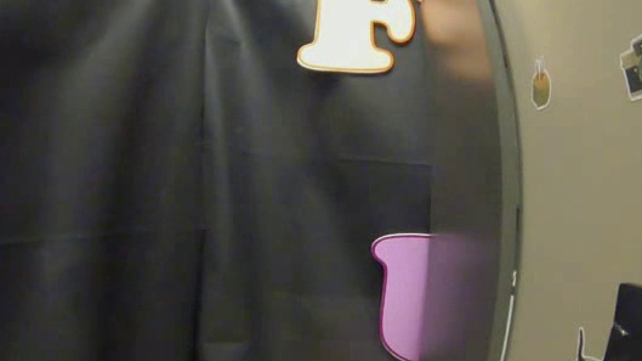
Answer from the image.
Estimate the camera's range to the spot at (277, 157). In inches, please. 26.7
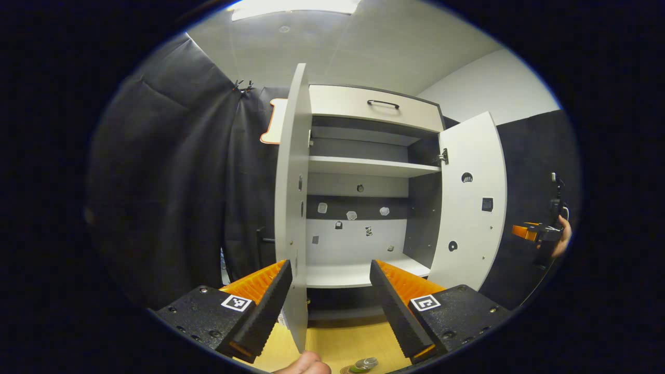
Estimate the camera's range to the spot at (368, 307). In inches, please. 19.8
